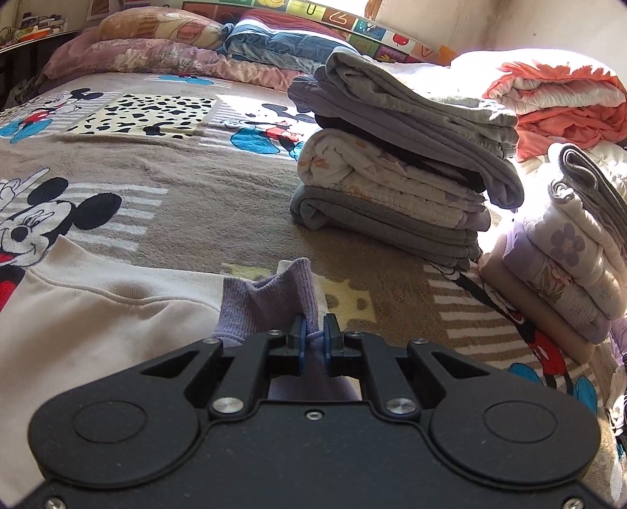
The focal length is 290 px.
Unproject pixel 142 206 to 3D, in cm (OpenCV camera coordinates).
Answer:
(-18.1, -4.9, 26.5)

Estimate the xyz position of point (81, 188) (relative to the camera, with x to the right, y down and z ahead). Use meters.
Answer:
(-0.277, -0.076, 0.259)

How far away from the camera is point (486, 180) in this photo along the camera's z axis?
272mm

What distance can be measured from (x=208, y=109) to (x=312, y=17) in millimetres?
980

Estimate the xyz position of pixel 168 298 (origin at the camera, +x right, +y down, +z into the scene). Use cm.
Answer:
(-9.9, 3.1, 18.0)

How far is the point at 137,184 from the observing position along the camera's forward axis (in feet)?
0.948

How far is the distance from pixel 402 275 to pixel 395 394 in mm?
258

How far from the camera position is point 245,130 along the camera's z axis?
48.3 cm

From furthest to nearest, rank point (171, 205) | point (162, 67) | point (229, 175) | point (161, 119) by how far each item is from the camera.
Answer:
point (162, 67), point (161, 119), point (229, 175), point (171, 205)

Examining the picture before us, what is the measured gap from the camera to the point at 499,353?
25.7 centimetres

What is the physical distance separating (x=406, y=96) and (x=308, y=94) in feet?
0.306

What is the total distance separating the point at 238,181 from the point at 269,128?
242mm

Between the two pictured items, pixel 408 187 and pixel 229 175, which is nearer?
pixel 408 187

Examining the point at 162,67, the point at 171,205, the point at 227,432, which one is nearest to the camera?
the point at 227,432

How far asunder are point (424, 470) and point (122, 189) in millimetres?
354

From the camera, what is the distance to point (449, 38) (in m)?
1.188

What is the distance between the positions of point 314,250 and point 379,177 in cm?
10.2

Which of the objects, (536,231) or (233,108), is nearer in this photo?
(536,231)

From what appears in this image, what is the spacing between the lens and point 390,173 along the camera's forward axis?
0.295 metres

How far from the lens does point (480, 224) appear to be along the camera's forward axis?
0.314 m

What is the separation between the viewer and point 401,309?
272mm

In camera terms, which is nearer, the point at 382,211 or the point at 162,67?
the point at 382,211

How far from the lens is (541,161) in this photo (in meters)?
0.536
